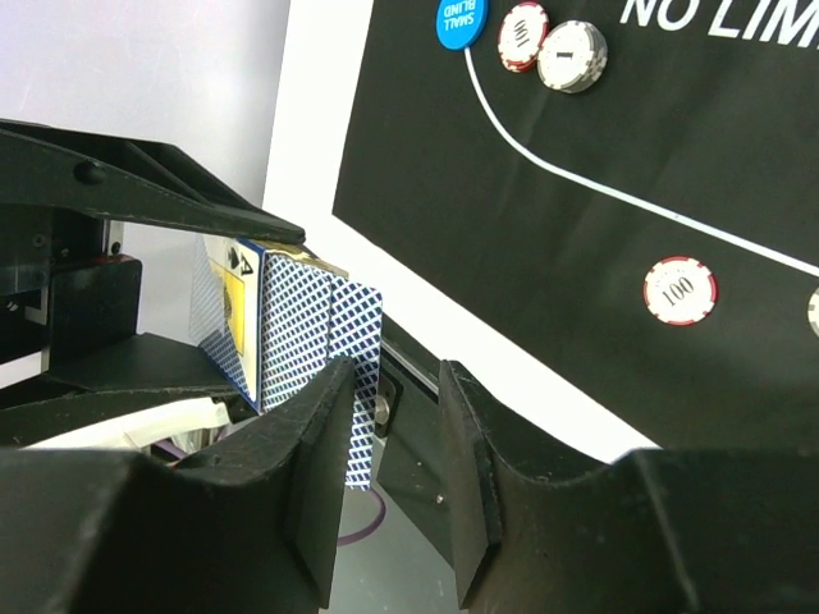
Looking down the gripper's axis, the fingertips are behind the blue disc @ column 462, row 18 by 34cm.
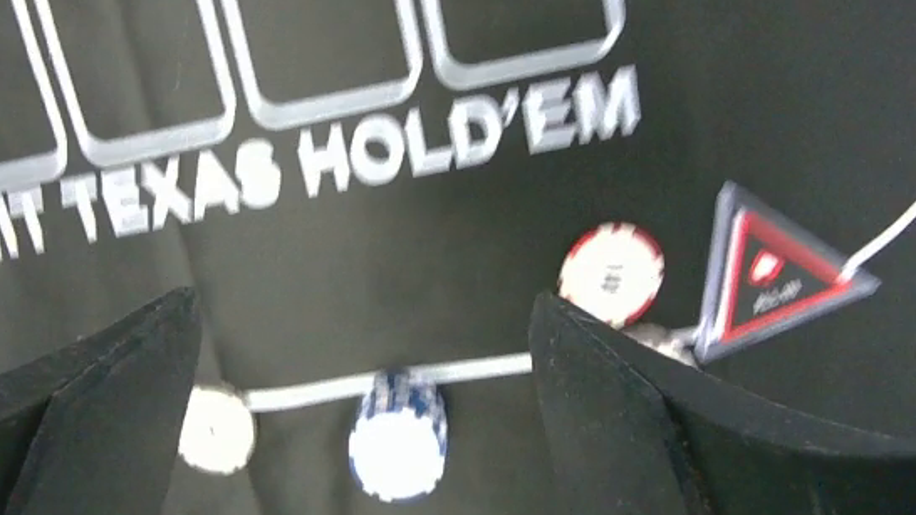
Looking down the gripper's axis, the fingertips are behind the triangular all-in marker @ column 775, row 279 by 7cm.
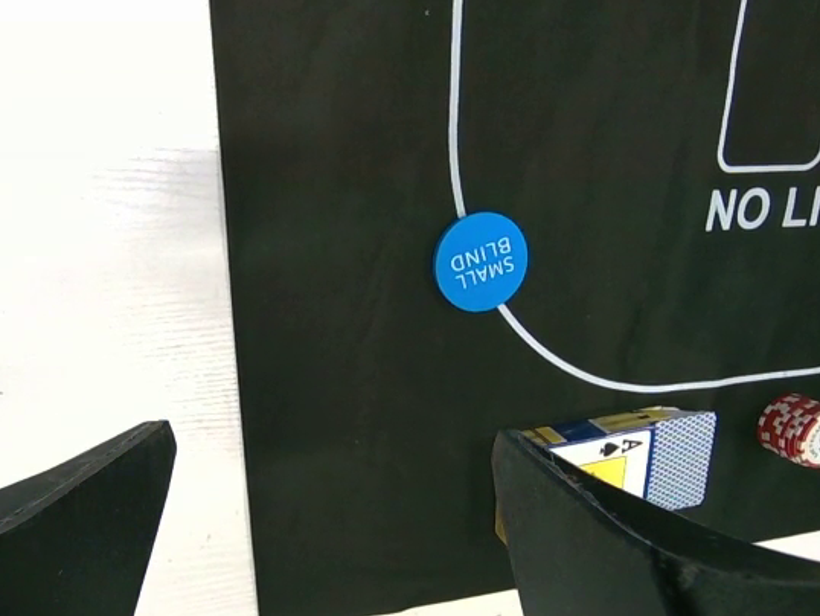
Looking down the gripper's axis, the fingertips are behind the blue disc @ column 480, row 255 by 16cm.
